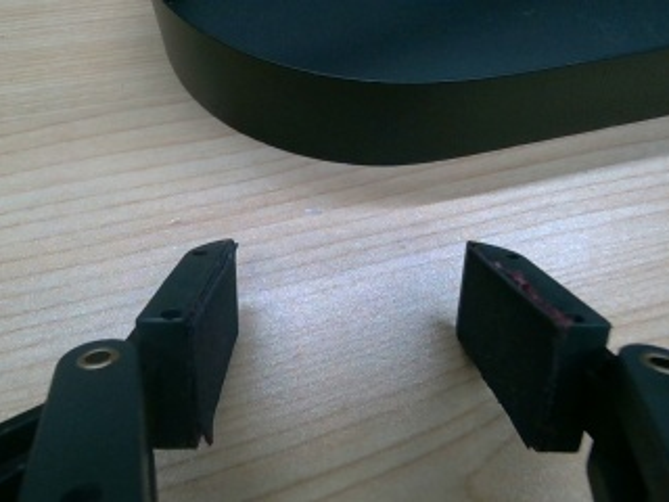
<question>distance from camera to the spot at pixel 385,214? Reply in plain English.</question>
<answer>Looking through the camera, the spot at pixel 385,214 is about 0.126m away.</answer>
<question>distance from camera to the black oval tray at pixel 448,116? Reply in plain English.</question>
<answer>Looking through the camera, the black oval tray at pixel 448,116 is about 0.119m away.</answer>
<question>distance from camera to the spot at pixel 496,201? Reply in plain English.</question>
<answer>Looking through the camera, the spot at pixel 496,201 is about 0.130m away.</answer>
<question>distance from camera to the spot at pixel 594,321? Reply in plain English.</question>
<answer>Looking through the camera, the spot at pixel 594,321 is about 0.067m away.</answer>
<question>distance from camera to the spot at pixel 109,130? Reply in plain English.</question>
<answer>Looking through the camera, the spot at pixel 109,130 is about 0.136m away.</answer>
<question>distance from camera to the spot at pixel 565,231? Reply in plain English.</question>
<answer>Looking through the camera, the spot at pixel 565,231 is about 0.126m away.</answer>
